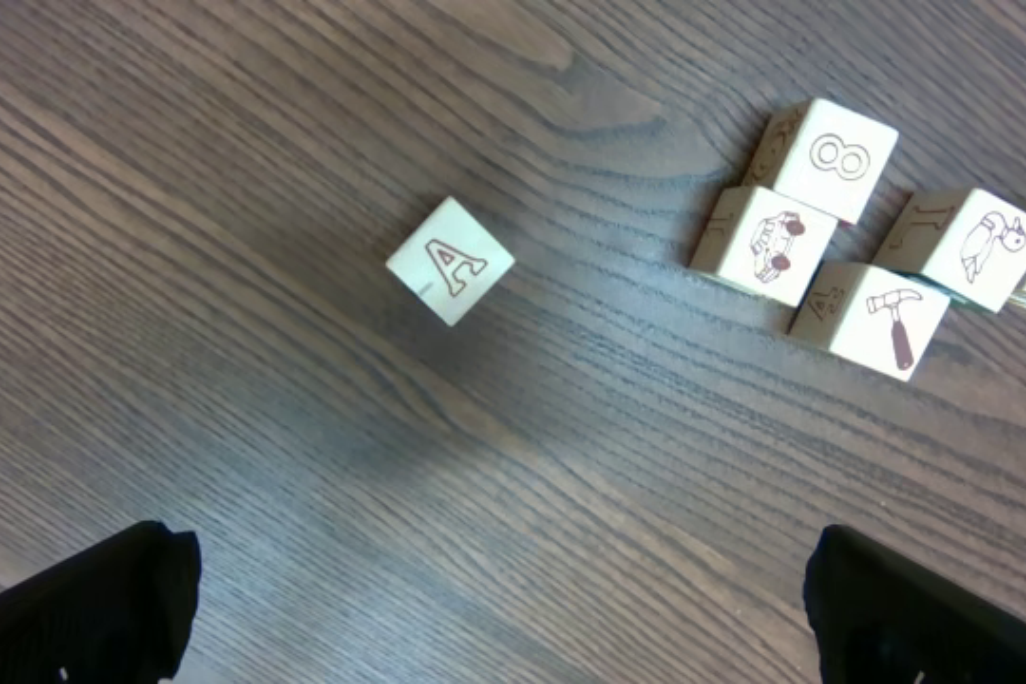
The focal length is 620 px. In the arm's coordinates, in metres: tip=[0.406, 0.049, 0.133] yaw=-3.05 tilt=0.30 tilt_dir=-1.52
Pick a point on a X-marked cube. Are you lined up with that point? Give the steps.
X-marked cube: pixel (449, 263)
Where the gripper would land: (472, 377)
Error right in the image ~ -0.008 m
Error up in the image ~ 0.043 m
Image right, in the arm's axes = (cos(yaw), sin(yaw)) = (cos(-3.05), sin(-3.05)) = (-0.996, -0.091)
Image up, in the arm's axes = (-sin(yaw), cos(yaw)) = (0.091, -0.996)
Move = error right * image right + error up * image up = -0.008 * (-0.996, -0.091) + 0.043 * (0.091, -0.996) = (0.012, -0.042) m
Goal = tip + move = (0.406, 0.049) + (0.012, -0.042) = (0.418, 0.007) m
Length of the move = sqrt(0.012**2 + (-0.042)**2) = 0.044 m
Lined up (within 0.02 m)? 0.044 >= 0.02, so no
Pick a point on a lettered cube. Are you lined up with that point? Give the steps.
Lettered cube: pixel (964, 240)
Where the gripper would land: (472, 377)
Error right in the image ~ 0.155 m
Error up in the image ~ 0.052 m
Image right, in the arm's axes = (cos(yaw), sin(yaw)) = (cos(-3.05), sin(-3.05)) = (-0.996, -0.091)
Image up, in the arm's axes = (-sin(yaw), cos(yaw)) = (0.091, -0.996)
Move = error right * image right + error up * image up = 0.155 * (-0.996, -0.091) + 0.052 * (0.091, -0.996) = (-0.150, -0.066) m
Goal = tip + move = (0.406, 0.049) + (-0.150, -0.066) = (0.256, -0.017) m
Length of the move = sqrt((-0.150)**2 + (-0.066)**2) = 0.164 m
Lined up (within 0.02 m)? 0.164 >= 0.02, so no
